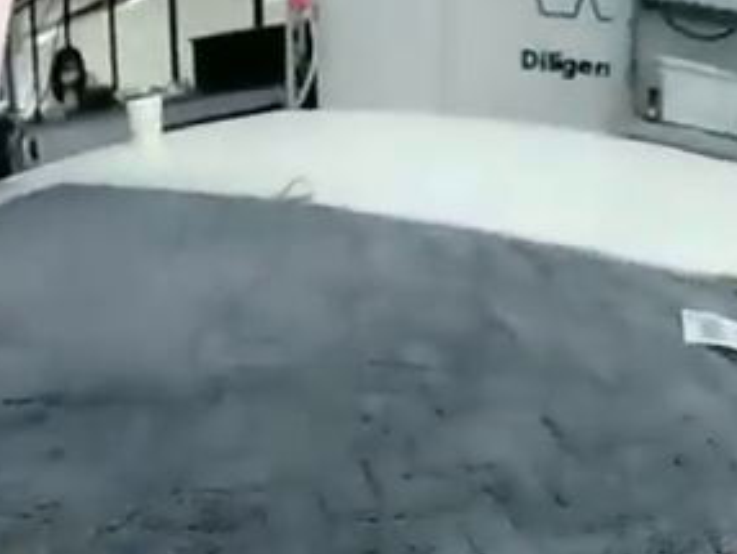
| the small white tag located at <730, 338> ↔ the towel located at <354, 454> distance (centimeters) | 18.5 |
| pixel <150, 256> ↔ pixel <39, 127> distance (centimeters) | 319.0 |
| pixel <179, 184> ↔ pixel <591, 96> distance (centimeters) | 241.8 |
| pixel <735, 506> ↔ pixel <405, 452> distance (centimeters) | 10.4 |
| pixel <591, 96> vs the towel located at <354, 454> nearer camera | towel located at <354, 454> |
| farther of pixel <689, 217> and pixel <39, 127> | pixel <39, 127> |
